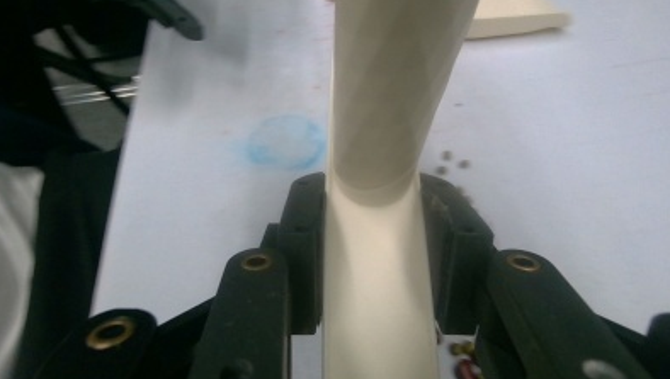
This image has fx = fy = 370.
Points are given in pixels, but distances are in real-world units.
* **Euclidean distance the spot at pixel (291, 133) to the spot at pixel (179, 293):** 11.5 centimeters.
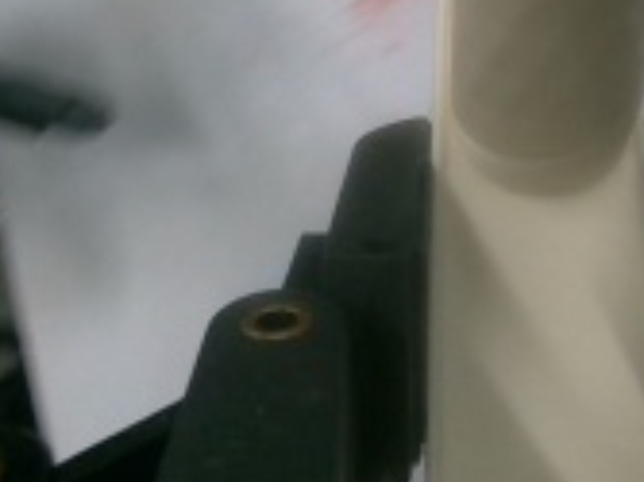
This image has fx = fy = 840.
* **Euclidean distance the spot at pixel (510, 287) to the spot at pixel (260, 106):** 23.8 centimeters.
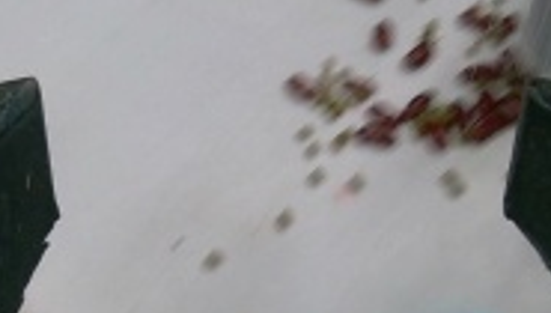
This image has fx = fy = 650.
* **Euclidean distance the spot at pixel (150, 46) to the spot at pixel (198, 1):** 3.8 centimeters.
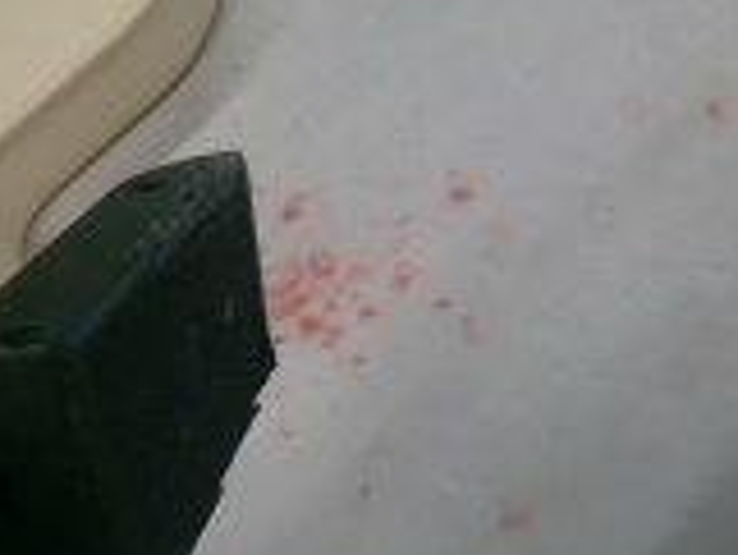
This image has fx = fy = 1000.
* **Euclidean distance the spot at pixel (245, 548) to the spot at pixel (281, 213):** 6.1 centimeters.
